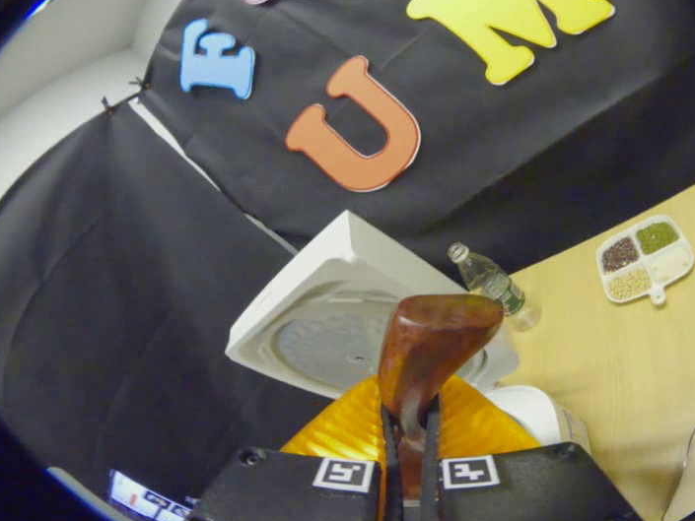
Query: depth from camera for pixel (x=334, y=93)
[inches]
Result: Around 25 in.
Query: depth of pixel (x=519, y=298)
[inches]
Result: The depth is 18 in.
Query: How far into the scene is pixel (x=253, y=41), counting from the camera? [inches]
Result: Its depth is about 24 in.
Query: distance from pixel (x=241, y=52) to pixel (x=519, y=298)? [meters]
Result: Just about 0.92 m.
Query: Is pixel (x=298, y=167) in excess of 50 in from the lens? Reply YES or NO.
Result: NO
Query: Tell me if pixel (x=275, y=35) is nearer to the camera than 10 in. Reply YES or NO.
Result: NO
